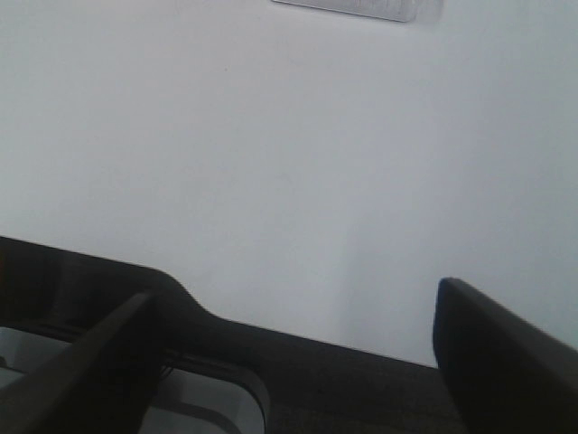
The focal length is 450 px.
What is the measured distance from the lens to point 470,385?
10.0 centimetres

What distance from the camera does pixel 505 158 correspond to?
33.0 cm

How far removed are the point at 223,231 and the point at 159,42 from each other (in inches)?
6.44

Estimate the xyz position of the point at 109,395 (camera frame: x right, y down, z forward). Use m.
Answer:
(-0.035, 0.038, 0.090)

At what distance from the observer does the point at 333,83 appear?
0.35 meters

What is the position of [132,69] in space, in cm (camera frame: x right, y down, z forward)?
(-12.6, -10.5, 36.5)

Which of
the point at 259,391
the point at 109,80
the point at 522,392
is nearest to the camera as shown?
the point at 522,392

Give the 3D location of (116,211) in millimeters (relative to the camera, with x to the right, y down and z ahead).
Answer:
(-131, 8, 345)

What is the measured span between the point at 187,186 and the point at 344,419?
0.650 feet

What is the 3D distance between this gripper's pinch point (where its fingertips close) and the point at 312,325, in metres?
0.21

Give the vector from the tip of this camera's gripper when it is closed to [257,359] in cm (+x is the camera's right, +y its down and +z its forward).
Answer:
(-2.2, 8.0, 19.6)

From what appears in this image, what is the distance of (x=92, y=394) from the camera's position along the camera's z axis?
82 millimetres

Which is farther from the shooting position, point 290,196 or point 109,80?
point 109,80

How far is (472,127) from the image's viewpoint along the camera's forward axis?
0.34 m

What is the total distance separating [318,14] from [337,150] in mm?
113

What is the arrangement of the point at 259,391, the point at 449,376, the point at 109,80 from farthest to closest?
the point at 109,80
the point at 259,391
the point at 449,376

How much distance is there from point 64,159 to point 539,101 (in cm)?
36.3

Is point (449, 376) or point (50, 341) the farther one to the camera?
point (50, 341)

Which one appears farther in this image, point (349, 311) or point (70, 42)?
point (70, 42)

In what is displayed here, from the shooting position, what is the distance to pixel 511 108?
1.104ft

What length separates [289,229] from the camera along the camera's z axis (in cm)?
33.2

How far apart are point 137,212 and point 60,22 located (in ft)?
0.58

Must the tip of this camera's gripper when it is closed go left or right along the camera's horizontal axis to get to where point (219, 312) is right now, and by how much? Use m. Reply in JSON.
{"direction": "left", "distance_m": 0.051}

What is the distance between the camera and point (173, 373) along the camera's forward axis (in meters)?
0.32

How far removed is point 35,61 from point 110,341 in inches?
14.14

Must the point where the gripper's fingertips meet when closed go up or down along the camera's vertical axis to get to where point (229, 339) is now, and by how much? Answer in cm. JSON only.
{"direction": "down", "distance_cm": 6.7}

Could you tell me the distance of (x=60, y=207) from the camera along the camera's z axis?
349mm
